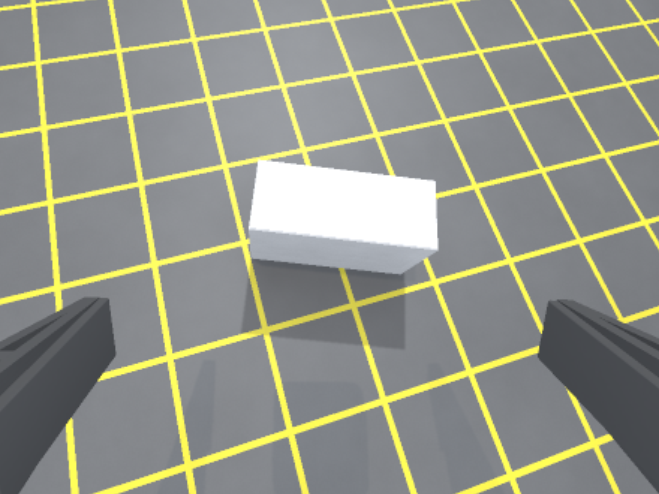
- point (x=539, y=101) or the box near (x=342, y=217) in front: The box near (x=342, y=217)
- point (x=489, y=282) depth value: 9.6 inches
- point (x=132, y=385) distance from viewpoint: 7.8 inches
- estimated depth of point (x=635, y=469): 9.0 inches
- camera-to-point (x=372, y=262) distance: 8.4 inches
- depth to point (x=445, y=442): 8.5 inches
